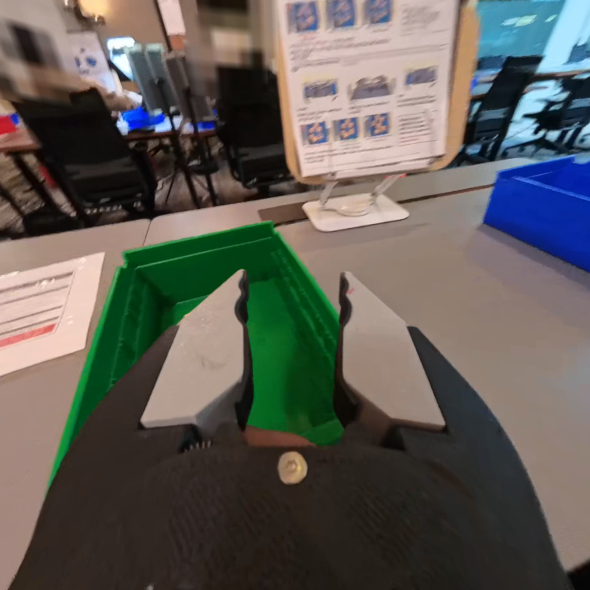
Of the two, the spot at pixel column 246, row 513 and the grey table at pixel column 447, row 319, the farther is the grey table at pixel column 447, row 319.
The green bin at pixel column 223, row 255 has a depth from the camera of 377 millimetres.
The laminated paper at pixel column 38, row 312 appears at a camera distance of 402 millimetres.
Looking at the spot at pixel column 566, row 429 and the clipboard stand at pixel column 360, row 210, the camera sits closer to the spot at pixel column 566, row 429.
